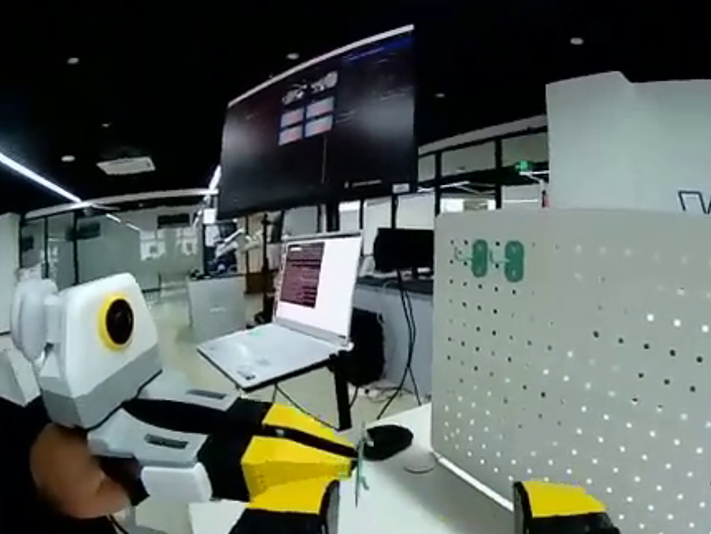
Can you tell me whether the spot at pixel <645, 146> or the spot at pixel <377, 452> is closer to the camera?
spot at pixel <377, 452>
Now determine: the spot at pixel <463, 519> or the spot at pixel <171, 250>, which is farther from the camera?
spot at pixel <171, 250>
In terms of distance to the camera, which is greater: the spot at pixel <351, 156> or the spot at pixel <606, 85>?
spot at pixel <606, 85>
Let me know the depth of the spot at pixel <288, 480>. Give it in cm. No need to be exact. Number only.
12
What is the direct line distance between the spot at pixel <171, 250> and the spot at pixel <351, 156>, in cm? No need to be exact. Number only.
583
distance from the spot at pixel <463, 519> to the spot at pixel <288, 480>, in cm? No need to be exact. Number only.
34
